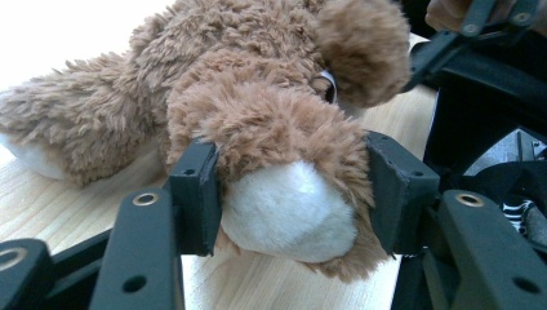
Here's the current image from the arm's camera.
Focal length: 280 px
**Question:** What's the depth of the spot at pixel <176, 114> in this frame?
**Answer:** The camera is 0.113 m from the spot at pixel <176, 114>.

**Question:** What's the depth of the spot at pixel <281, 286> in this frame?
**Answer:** The camera is 0.169 m from the spot at pixel <281, 286>.

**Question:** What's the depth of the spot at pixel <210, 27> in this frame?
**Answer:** The camera is 0.158 m from the spot at pixel <210, 27>.

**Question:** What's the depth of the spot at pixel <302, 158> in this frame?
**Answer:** The camera is 0.090 m from the spot at pixel <302, 158>.

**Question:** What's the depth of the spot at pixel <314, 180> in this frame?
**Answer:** The camera is 0.089 m from the spot at pixel <314, 180>.

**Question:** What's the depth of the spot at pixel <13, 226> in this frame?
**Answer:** The camera is 0.165 m from the spot at pixel <13, 226>.

